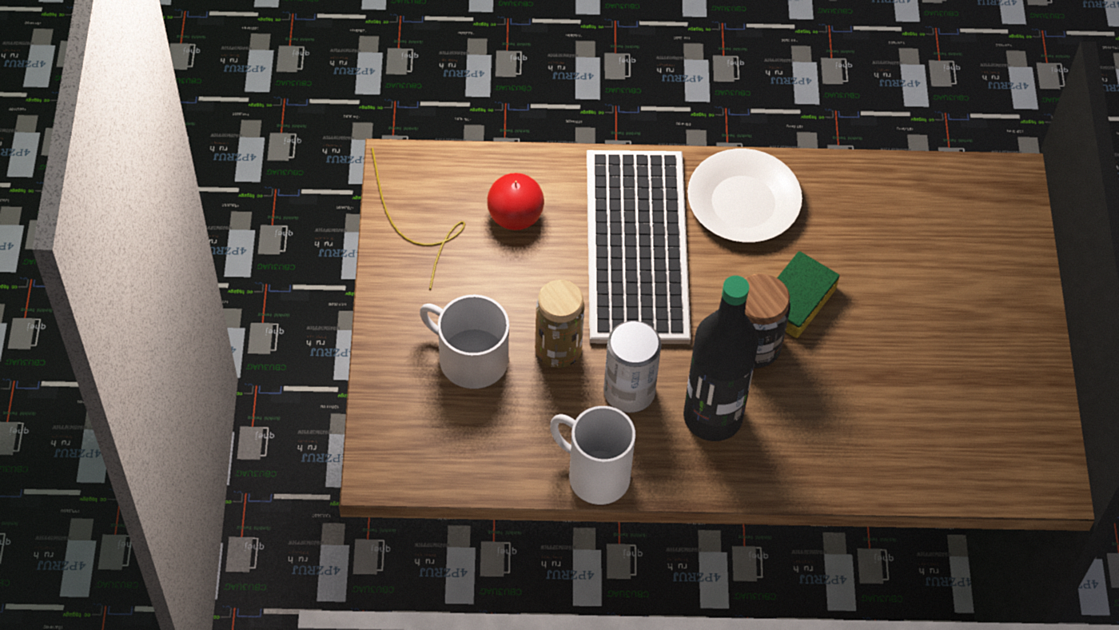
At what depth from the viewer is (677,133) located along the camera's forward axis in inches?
147.42

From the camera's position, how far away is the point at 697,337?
98.11 inches

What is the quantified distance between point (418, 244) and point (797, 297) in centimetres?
50.4

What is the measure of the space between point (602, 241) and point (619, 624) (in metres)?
0.691

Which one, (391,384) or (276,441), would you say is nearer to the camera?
(391,384)

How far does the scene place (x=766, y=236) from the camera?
2.780 metres

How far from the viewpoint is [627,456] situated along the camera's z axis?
98.71 inches

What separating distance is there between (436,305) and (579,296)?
0.187 m

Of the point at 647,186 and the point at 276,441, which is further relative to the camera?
the point at 276,441

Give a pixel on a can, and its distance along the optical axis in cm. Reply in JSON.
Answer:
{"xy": [631, 366], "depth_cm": 255.3}

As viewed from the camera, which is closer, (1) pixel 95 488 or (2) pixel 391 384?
(2) pixel 391 384

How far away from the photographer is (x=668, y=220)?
279.2 cm

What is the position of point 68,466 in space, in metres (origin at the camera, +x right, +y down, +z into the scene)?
(-0.787, 0.243, 3.361)

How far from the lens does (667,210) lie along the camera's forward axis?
2.802m

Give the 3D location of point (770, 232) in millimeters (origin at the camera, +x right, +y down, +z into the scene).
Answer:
(281, -110, 2787)

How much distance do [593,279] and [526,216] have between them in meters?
0.121

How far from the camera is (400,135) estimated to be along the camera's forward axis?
3.727m

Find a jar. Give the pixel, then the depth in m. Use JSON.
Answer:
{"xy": [559, 324], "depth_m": 2.596}

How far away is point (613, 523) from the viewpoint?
3.331m
